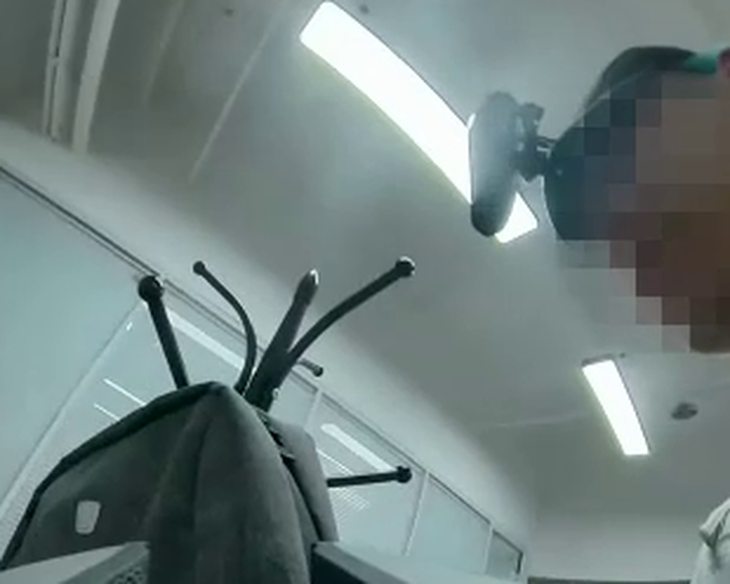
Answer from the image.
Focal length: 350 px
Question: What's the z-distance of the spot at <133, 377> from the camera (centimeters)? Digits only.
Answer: 125.9

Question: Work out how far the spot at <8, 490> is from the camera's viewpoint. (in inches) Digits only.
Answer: 27.3

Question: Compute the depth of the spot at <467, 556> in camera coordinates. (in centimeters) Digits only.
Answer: 233.6

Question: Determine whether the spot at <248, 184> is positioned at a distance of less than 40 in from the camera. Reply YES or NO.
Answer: NO

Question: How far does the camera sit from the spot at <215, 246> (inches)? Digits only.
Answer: 73.0

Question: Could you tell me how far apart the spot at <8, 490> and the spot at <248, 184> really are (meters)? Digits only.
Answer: 2.084

